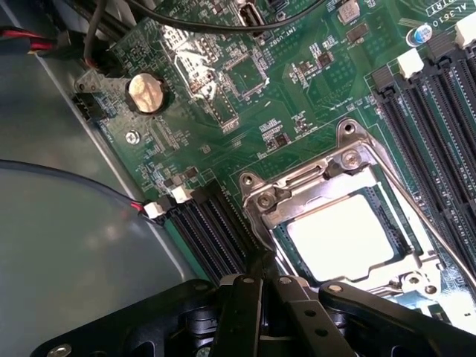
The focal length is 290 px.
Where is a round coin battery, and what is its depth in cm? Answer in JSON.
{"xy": [147, 93], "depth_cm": 15.2}
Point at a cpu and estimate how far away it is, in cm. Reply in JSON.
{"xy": [340, 239], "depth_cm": 14.8}
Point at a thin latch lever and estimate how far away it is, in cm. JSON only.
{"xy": [410, 200], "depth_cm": 12.5}
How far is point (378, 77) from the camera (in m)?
0.11
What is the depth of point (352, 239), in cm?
14.6
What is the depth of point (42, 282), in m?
0.11
